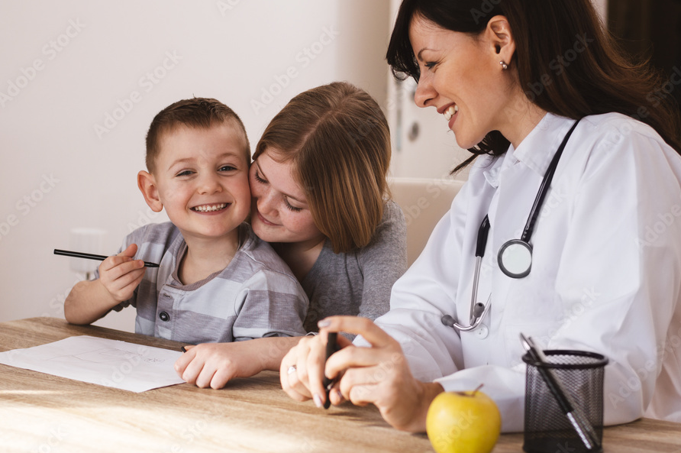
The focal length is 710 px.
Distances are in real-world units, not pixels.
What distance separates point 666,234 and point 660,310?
11 cm

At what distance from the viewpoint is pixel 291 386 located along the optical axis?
1032 mm

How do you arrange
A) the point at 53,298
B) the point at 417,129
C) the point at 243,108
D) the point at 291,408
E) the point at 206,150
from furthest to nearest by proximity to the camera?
the point at 417,129 → the point at 243,108 → the point at 53,298 → the point at 206,150 → the point at 291,408

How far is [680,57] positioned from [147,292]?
4347mm

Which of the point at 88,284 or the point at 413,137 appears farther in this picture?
the point at 413,137

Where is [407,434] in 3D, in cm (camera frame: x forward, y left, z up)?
(91, -9, -27)

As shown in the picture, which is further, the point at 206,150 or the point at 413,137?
the point at 413,137

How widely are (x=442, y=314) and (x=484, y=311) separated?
0.12 m

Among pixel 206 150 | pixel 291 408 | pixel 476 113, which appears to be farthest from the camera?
pixel 206 150

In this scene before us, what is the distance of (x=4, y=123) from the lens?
2.42 metres

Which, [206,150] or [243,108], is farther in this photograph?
[243,108]

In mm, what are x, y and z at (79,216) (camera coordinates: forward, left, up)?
(2705, 997, 38)

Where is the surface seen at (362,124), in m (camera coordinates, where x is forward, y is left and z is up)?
(1.64, -0.05, 0.24)

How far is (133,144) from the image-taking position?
2.88 metres

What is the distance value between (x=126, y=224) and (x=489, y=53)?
2004 millimetres

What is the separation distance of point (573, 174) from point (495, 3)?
337 mm

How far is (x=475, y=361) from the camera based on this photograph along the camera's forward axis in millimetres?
1285

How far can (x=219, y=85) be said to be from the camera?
3204 mm

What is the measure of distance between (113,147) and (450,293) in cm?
186

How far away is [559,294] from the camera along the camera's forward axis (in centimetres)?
109

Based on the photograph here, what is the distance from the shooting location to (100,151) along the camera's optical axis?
2.74 m

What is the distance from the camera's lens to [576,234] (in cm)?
106

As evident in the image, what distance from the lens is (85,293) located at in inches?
63.4
